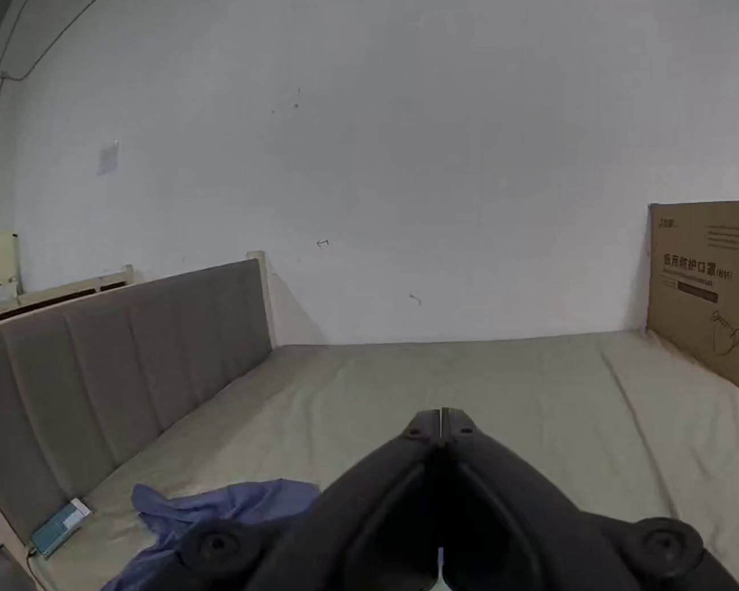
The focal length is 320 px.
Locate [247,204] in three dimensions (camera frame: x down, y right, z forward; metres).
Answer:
(-0.354, -0.502, 1.240)

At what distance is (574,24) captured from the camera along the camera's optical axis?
2.492 feet

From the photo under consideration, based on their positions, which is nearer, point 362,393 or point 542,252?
point 362,393

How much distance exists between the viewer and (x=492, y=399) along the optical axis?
711 mm

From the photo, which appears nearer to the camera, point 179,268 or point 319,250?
point 319,250

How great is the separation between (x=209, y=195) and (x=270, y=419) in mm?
1000

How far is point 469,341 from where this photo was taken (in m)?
1.147

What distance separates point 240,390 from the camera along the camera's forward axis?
2.977 ft

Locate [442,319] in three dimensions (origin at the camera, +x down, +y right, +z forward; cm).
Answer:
(8.8, 26.1, 114.5)

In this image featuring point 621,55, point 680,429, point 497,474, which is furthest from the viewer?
point 621,55

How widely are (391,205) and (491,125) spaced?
45.5 cm

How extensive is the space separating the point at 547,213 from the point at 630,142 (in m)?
0.451

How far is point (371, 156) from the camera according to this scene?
108.7 cm

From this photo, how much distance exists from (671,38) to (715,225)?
0.912m

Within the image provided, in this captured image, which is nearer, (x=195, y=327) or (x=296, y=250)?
(x=195, y=327)

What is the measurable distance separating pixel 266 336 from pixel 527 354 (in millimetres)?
937

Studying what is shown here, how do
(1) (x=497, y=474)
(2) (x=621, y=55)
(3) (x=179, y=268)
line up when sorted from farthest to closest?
(3) (x=179, y=268) → (2) (x=621, y=55) → (1) (x=497, y=474)

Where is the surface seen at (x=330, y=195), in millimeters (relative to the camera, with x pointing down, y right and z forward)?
(-360, -150, 1152)

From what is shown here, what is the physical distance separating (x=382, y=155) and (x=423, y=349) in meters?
0.696

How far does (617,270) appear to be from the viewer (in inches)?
37.39

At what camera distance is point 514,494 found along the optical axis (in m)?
0.061

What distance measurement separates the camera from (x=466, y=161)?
1.011 meters

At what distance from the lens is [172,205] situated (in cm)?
133.6
